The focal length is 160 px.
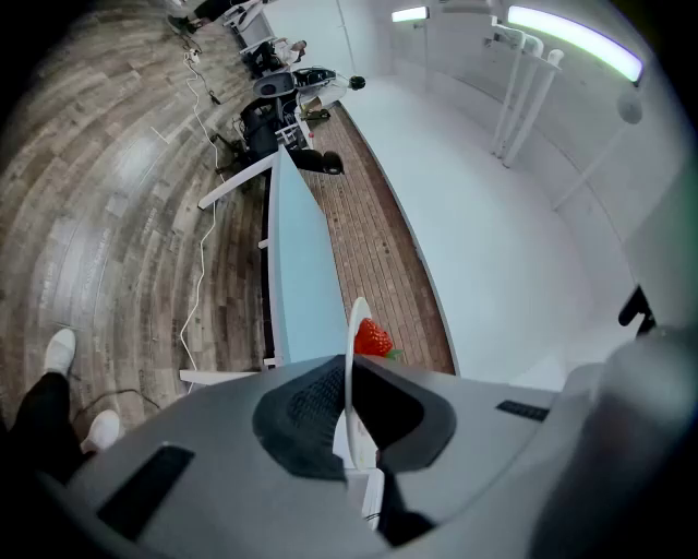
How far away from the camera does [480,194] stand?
1.106 meters

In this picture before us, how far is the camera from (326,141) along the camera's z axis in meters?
1.925

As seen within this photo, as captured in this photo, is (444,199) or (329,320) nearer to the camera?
(329,320)

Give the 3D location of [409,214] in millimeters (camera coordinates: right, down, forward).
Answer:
(473, -487, 1208)

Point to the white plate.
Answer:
[352,347]

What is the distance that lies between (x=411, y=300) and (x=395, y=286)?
160mm

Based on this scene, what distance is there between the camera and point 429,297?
1.129 metres

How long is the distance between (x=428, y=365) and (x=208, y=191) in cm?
210.1

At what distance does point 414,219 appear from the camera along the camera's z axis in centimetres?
118.5

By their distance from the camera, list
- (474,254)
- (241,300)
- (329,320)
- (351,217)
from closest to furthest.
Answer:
(329,320) < (474,254) < (241,300) < (351,217)

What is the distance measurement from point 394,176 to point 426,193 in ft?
1.147

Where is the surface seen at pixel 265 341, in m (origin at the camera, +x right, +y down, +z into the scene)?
(-0.724, 0.560, 1.281)

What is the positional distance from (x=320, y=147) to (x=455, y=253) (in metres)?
2.142

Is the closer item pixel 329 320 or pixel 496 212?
pixel 329 320

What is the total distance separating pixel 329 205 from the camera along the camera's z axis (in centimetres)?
154.2

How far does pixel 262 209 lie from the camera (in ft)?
5.626

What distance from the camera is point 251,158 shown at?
1.135m

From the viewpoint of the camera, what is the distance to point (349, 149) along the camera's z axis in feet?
5.801
